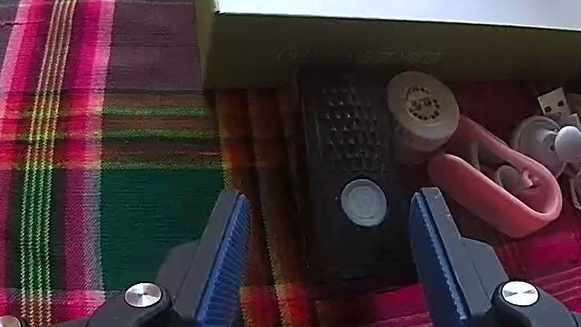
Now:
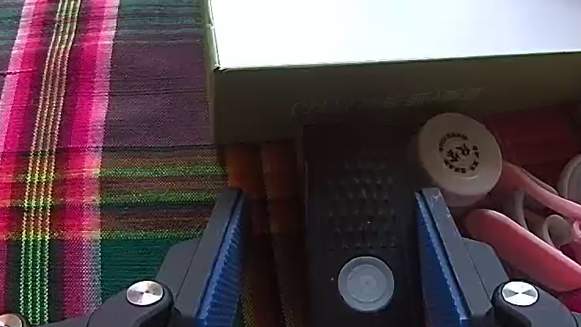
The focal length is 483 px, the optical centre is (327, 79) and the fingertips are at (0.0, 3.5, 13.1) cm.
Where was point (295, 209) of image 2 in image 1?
[278, 148]
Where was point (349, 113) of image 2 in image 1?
[327, 66]
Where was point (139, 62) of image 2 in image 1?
[139, 19]
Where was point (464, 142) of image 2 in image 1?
[426, 96]
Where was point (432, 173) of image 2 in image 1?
[399, 117]
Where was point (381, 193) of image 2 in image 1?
[368, 127]
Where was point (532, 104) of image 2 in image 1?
[489, 78]
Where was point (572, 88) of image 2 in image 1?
[525, 67]
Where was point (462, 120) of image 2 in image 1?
[424, 78]
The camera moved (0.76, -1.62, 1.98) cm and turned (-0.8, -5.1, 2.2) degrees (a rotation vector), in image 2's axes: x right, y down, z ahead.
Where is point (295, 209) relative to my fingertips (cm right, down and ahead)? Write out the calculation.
Match in image 1: (278, 148)
Lens distortion: small
Corrected for the turn = (278, 148) rotated by (0.8, 5.1, -2.2) degrees = (324, 142)
Parallax in y = 142 − 209 = -67 px
Pixels from centre = 142 − 79 = 63 px
Depth = (focal length × move down − pixels from centre × move ahead) ÷ parallax = (483 × (-1.62) − 63 × 1.98) ÷ (-67) = (-782.46 − 124.74) ÷ (-67) = -907.2 ÷ (-67) = 13.5 cm
Right of the camera = (x − centre x) × depth ÷ focal length = (295 − 327) × 13.5 ÷ 483 = -0.9 cm
Down from the camera = (y − centre y) × depth ÷ focal length = (209 − 79) × 13.5 ÷ 483 = 3.6 cm
Offset = (right, down, depth) − fingertips = (-0.9, 3.6, 13.5) − (0.0, 3.5, 13.1) = (-0.9, 0.1, 0.4) cm
If I closed now, would that point be between the fingertips? yes
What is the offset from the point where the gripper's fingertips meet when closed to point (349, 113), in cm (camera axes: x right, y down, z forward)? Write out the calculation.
Match in image 1: (327, 66)
Lens distortion: small
Corrected for the turn = (327, 66) rotated by (0.8, 5.1, -2.2) degrees = (369, 58)
Parallax in y = 58 − 113 = -55 px
Pixels from centre = 58 − 79 = -21 px
Depth = (focal length × move down − pixels from centre × move ahead) ÷ parallax = (483 × (-1.62) − (-21) × 1.98) ÷ (-55) = (-782.46 − (-41.58)) ÷ (-55) = -740.88 ÷ (-55) = 13.5 cm
Right of the camera = (x − centre x) × depth ÷ focal length = (349 − 327) × 13.5 ÷ 483 = 0.6 cm
Down from the camera = (y − centre y) × depth ÷ focal length = (113 − 79) × 13.5 ÷ 483 = 1.0 cm
Offset = (right, down, depth) − fingertips = (0.6, 1.0, 13.5) − (0.0, 3.5, 13.1) = (0.6, -2.5, 0.4) cm
If I closed now, would that point be between the fingertips? no
